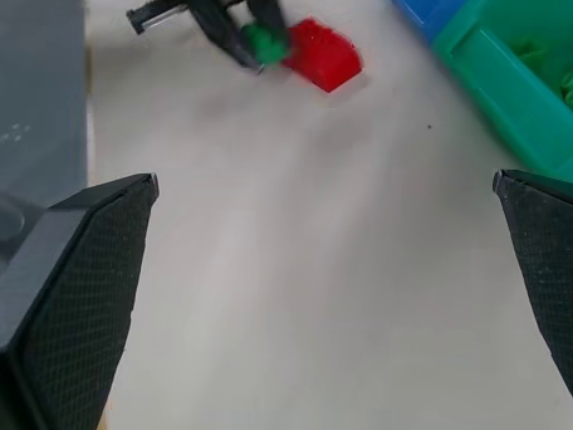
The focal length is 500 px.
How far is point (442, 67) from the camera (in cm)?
31.3
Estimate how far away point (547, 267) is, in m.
0.084
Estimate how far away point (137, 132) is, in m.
0.296
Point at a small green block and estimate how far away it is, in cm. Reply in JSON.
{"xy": [268, 50], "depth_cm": 27.4}
